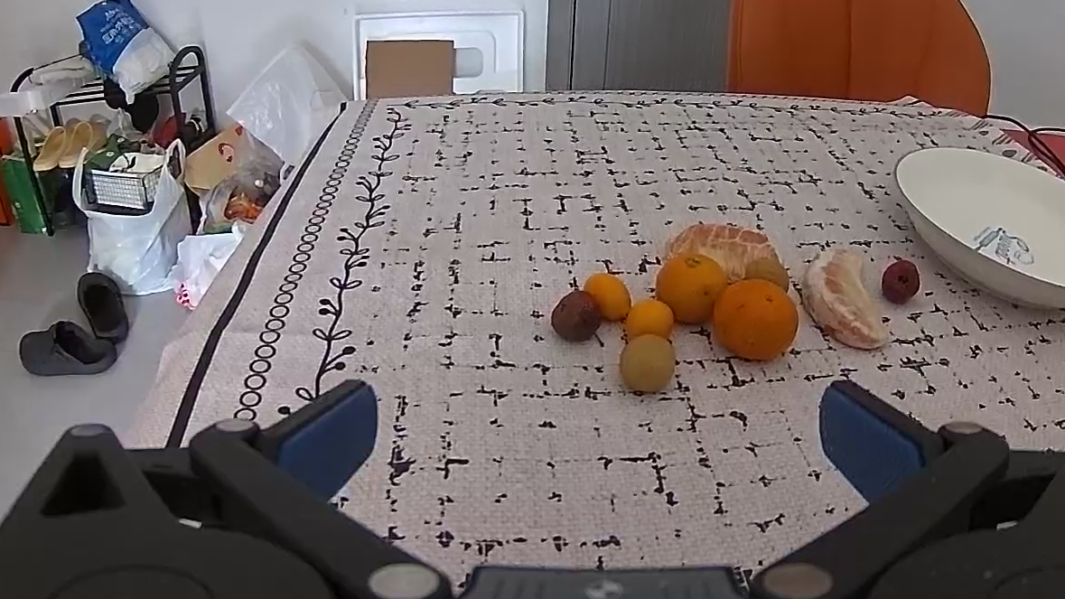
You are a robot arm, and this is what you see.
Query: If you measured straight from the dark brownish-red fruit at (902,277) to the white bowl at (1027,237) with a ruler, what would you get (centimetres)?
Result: 16.7 centimetres.
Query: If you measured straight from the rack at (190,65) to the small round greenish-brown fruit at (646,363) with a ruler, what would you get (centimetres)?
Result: 180.1 centimetres.
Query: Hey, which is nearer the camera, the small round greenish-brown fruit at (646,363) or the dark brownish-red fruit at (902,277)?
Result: The small round greenish-brown fruit.
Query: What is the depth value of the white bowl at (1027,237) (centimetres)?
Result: 44.4 centimetres.
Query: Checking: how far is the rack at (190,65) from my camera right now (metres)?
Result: 1.576 metres.
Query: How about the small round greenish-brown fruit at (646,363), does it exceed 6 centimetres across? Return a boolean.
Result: False
